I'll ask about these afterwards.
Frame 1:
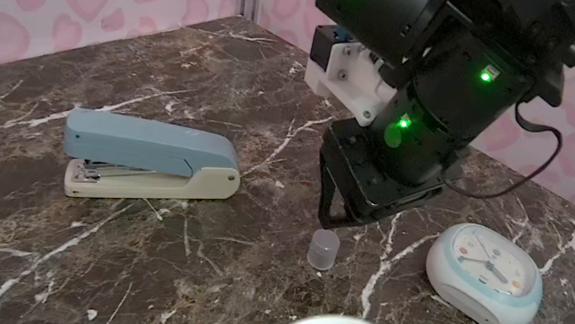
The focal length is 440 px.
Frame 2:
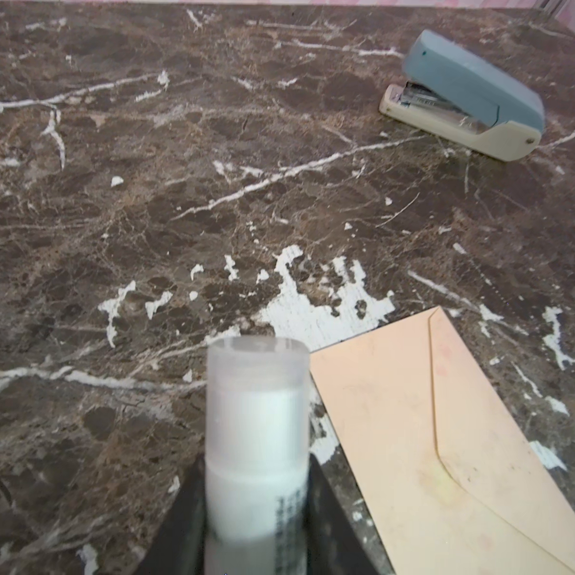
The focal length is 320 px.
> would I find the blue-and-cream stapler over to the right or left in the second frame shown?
right
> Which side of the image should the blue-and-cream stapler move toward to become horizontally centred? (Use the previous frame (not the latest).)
right
